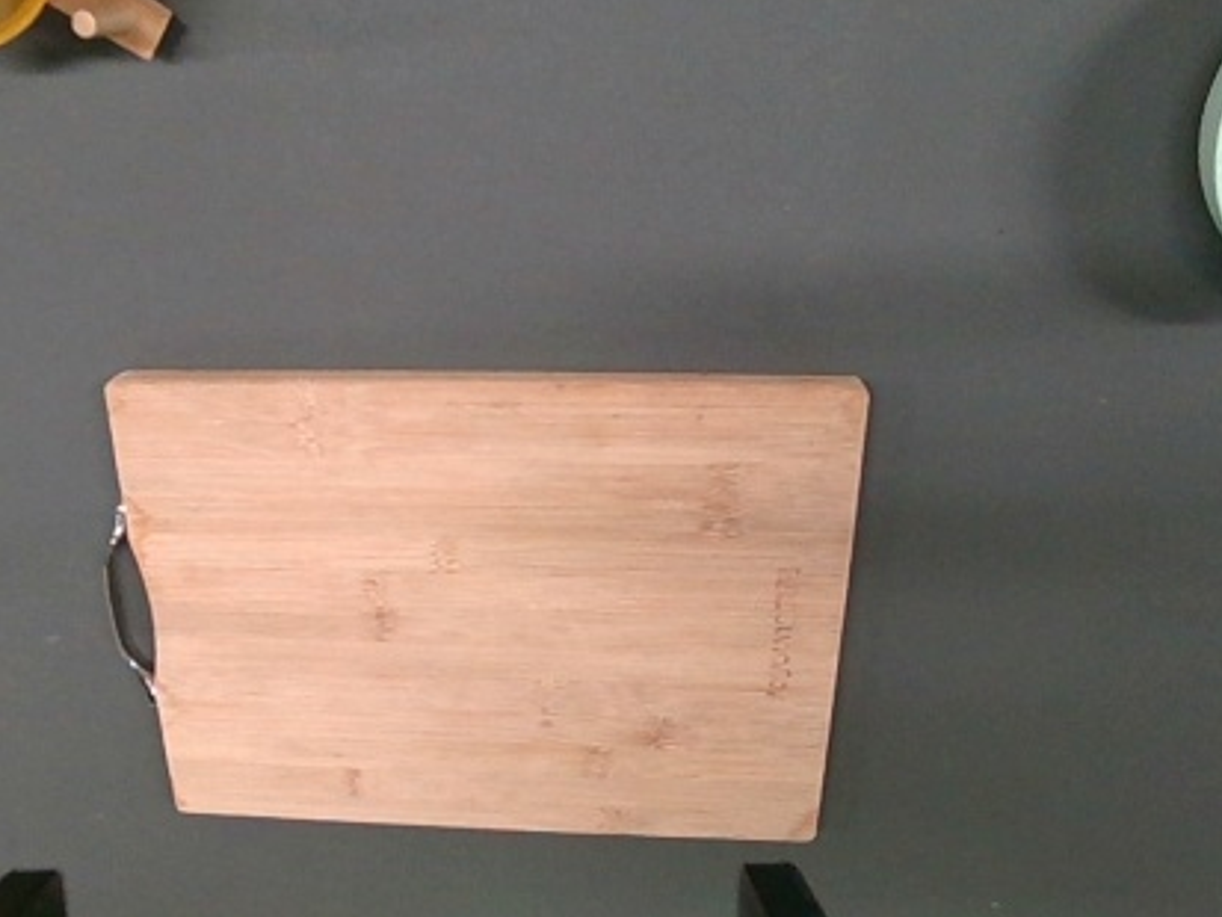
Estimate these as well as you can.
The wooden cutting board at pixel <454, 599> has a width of 32.3 centimetres.
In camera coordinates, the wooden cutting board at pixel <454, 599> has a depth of 53.5 centimetres.
